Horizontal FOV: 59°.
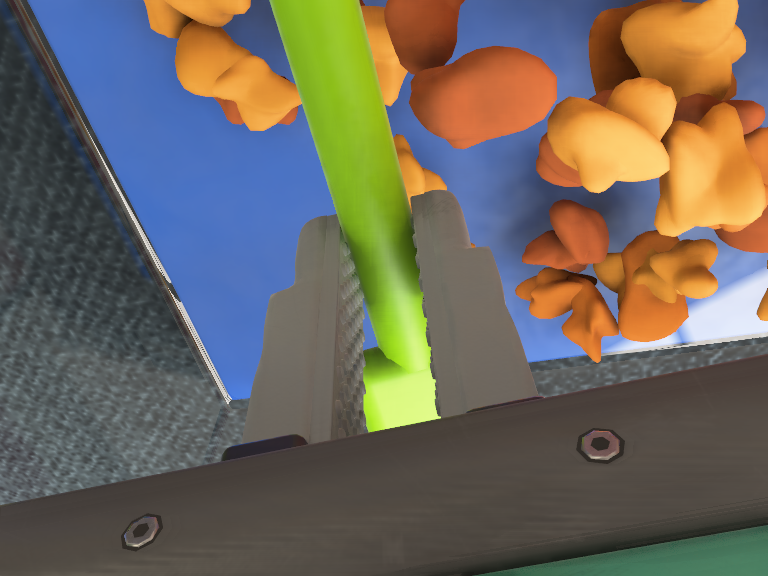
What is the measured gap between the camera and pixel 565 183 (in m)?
0.230

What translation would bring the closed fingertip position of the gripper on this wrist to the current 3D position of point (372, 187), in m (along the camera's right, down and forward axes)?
(-0.003, -0.009, -0.024)

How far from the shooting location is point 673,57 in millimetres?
202

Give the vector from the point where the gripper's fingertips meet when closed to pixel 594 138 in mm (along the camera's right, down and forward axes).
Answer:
(54, -27, 11)

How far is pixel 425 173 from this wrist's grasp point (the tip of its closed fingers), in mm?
99

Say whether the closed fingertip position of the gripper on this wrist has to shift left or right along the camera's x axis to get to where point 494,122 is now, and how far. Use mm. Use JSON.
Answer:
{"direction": "right", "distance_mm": 27}

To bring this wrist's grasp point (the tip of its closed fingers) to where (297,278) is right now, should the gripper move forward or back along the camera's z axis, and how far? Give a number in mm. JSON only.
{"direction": "back", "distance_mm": 24}

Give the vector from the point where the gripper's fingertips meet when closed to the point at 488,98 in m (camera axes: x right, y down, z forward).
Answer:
(0.025, -0.034, 0.000)

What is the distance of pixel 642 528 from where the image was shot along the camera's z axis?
0.062 m

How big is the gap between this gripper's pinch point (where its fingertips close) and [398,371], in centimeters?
3.2

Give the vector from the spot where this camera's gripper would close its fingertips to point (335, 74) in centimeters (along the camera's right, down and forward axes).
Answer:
(-0.9, -2.8, -3.7)

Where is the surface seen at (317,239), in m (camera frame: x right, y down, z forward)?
(-0.015, -0.011, 0.149)

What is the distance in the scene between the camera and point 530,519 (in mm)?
65

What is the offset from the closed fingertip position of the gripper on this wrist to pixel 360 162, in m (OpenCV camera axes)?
(-0.005, -0.013, -0.027)

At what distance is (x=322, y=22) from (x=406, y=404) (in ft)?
0.307

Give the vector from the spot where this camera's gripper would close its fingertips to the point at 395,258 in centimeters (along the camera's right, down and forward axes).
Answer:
(0.2, 0.5, -1.5)

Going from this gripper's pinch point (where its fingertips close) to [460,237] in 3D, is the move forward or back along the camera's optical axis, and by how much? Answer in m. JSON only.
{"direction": "back", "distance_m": 0.026}

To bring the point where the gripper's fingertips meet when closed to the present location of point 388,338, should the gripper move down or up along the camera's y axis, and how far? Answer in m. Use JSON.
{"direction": "down", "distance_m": 0.024}
